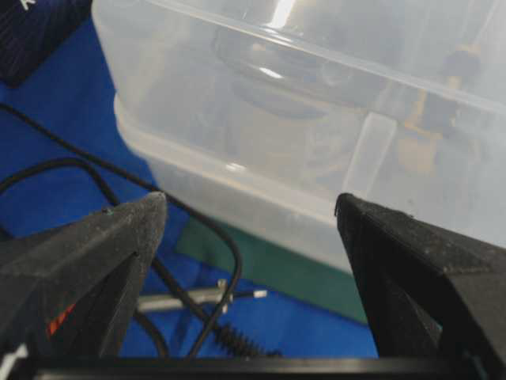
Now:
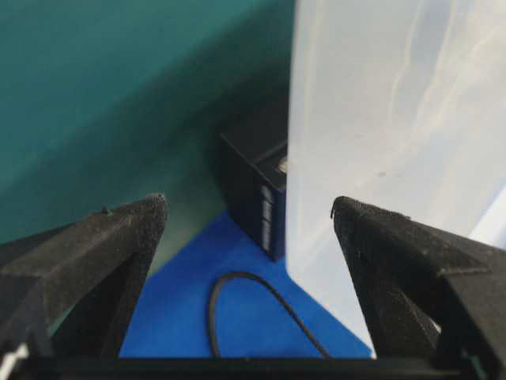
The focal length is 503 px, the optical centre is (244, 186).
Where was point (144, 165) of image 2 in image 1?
out of view
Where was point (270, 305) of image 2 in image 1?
[22, 130]
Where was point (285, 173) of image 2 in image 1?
out of view
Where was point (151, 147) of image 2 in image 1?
out of view
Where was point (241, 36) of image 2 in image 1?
out of view
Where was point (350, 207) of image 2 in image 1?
on the gripper
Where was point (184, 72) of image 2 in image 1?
out of view
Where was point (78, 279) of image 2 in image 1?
on the gripper
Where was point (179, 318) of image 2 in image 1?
out of view
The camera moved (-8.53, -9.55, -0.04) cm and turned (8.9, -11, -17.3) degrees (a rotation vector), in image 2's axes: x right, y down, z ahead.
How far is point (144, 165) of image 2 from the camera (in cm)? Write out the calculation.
Match in image 1: out of view, so can't triangulate
Depth by eye ≈ 31.0 cm
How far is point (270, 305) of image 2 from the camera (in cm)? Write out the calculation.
Match in image 1: (22, 130)
Lens distortion: small
Corrected for the turn = (22, 130) rotated by (-8.9, 11, 17.3) degrees = (144, 163)
Shift in y = 163 - 305 = -142 px
Pixels from centre = 163 - 186 = -23 px
Depth = (focal length × move down - pixels from centre × move ahead) / shift = (503 × (-9.55) - (-23) × (-0.04)) / (-142) = (-4803.65 - 0.92) / (-142) = -4804.57 / (-142) = 33.8 cm
